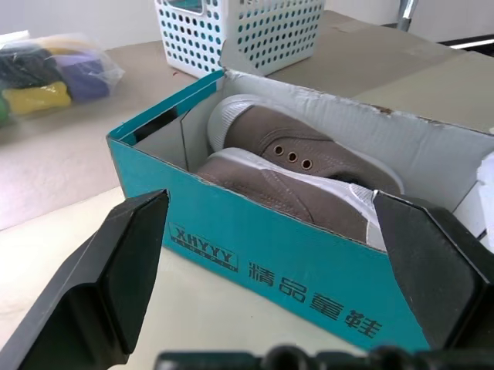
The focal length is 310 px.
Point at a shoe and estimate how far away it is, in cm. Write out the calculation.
Location: (252, 123)
Endpoints: (210, 116), (376, 159)
Span in pixels = √((376 - 210)² + (159 - 116)²) = 171 px
Actual span ≈ 13.6 cm
Depth = focal length × actual span / span in pixels = 310 × 13.6 / 171 = 24.7 cm
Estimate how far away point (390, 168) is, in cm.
23.0
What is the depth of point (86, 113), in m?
0.378
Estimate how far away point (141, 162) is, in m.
0.168
